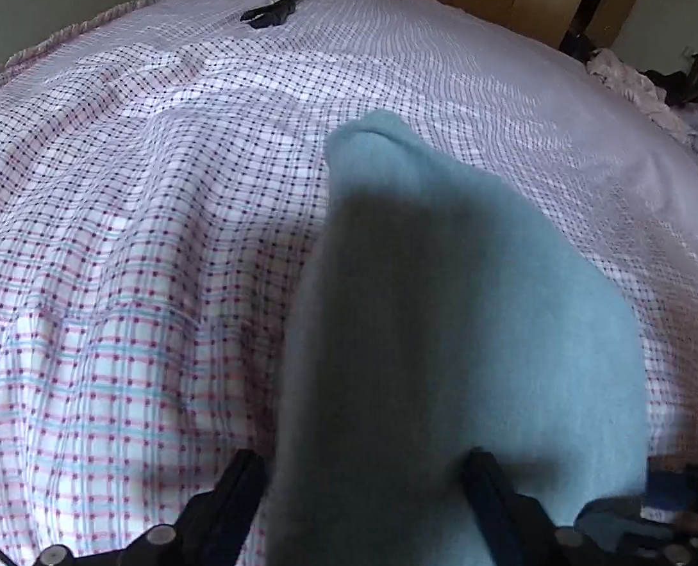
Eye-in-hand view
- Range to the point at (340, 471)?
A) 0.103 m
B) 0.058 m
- A
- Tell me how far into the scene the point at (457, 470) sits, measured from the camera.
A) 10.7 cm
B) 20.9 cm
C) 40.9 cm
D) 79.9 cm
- A
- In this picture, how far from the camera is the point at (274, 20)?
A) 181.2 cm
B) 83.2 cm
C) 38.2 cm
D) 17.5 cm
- C
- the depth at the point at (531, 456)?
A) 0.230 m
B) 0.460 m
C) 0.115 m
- C
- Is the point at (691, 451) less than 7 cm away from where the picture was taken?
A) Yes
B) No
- B
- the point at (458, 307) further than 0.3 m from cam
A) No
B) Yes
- A
